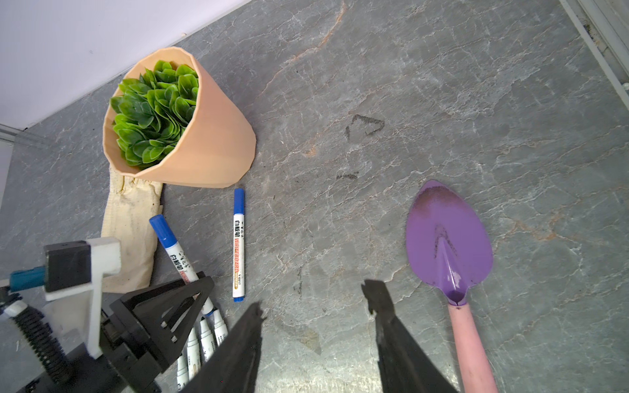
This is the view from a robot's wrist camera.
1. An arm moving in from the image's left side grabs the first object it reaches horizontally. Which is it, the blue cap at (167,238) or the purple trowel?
the blue cap
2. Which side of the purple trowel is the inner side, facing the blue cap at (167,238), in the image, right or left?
left
